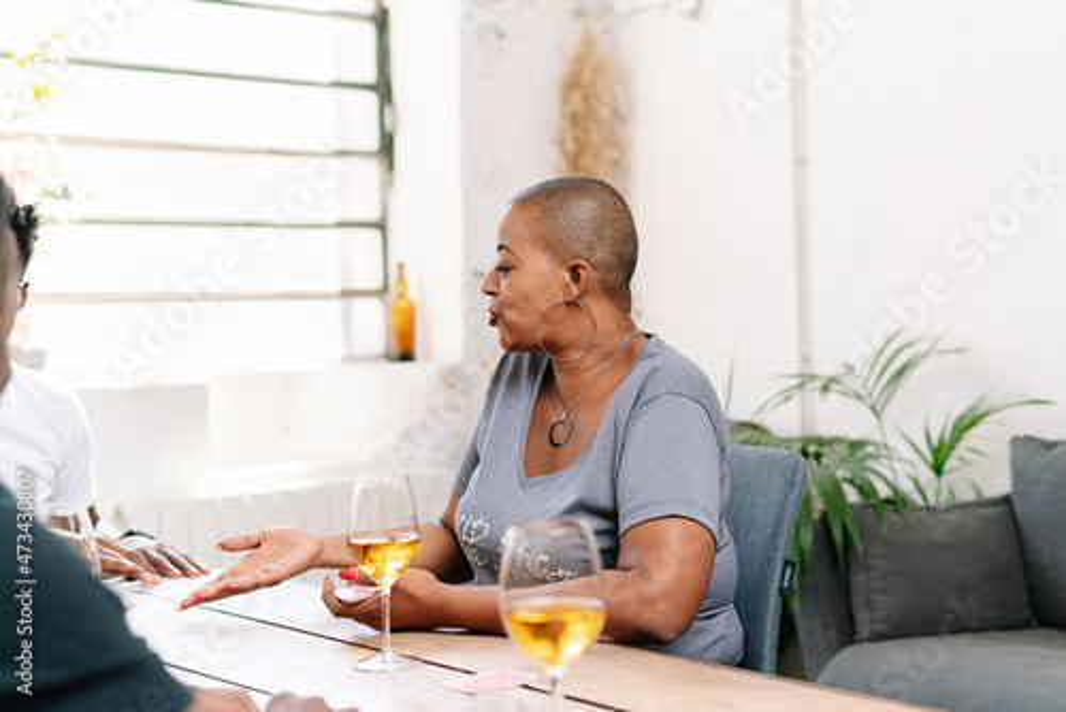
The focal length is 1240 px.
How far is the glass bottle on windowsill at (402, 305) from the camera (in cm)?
409.8
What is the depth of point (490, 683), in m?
1.271
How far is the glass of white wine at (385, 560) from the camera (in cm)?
138.5
